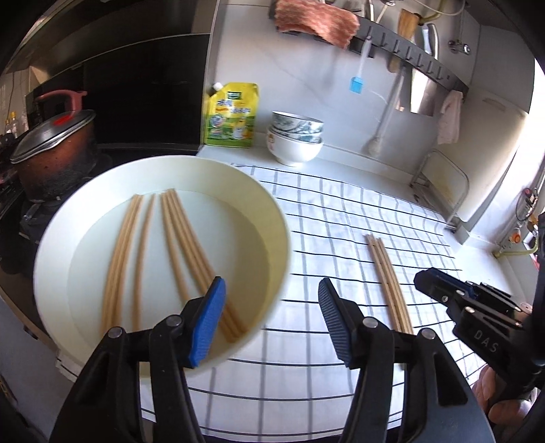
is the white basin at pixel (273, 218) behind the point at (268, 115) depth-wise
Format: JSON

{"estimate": false}

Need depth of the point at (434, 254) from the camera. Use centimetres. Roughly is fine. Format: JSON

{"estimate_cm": 35}

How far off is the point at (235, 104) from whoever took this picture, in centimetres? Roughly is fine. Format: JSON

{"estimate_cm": 46}

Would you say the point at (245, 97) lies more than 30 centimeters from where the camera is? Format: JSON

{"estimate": true}

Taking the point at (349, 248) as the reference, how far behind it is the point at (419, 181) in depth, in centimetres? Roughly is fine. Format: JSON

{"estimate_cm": 26}

